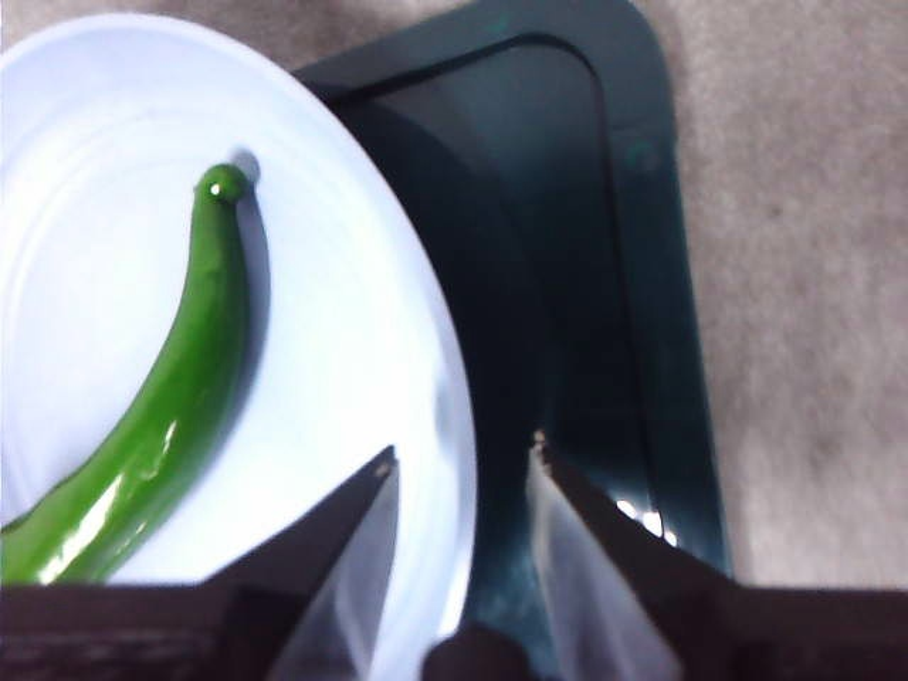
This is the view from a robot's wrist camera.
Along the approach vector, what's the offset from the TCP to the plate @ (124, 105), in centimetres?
7.8 centimetres
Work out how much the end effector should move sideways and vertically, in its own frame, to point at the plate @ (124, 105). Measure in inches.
Left 3.6 inches and up 2.7 inches
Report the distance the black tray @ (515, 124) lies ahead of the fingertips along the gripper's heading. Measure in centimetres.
4.0 centimetres
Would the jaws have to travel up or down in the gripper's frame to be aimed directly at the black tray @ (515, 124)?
Up
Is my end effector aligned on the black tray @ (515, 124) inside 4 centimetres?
Nope
